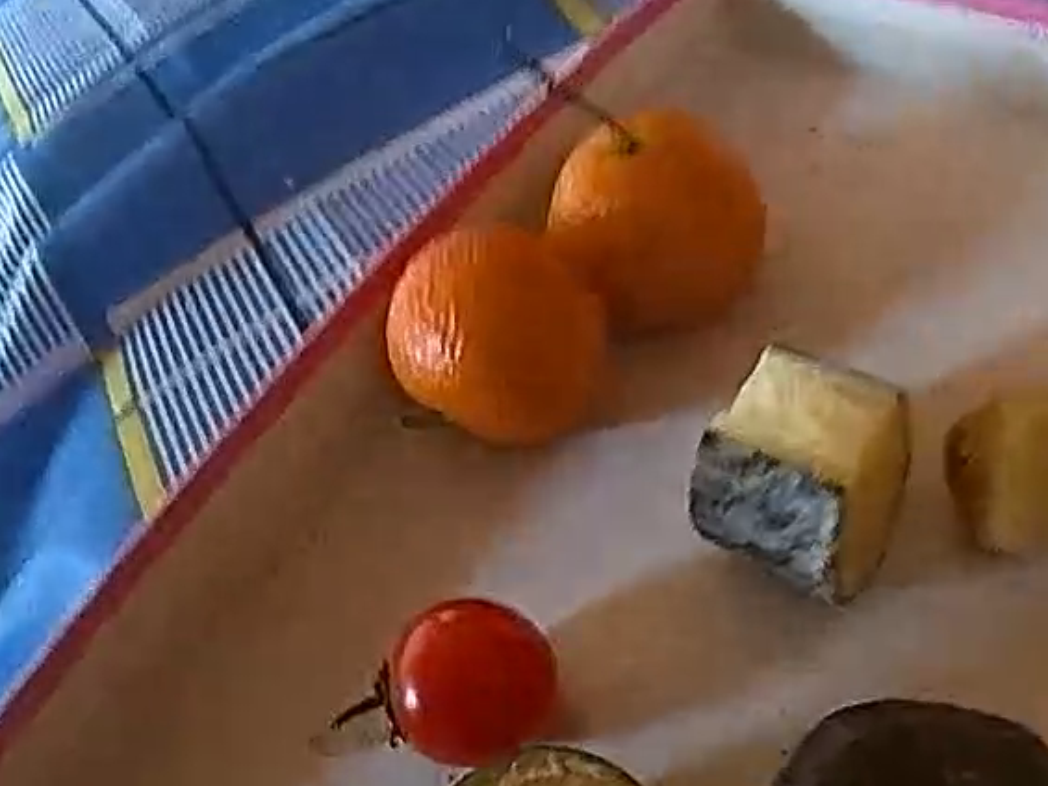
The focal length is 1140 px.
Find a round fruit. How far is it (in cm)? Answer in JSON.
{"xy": [494, 334], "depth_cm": 18.8}
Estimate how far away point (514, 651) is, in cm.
16.5
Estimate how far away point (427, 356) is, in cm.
19.2
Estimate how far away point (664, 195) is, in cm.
19.6
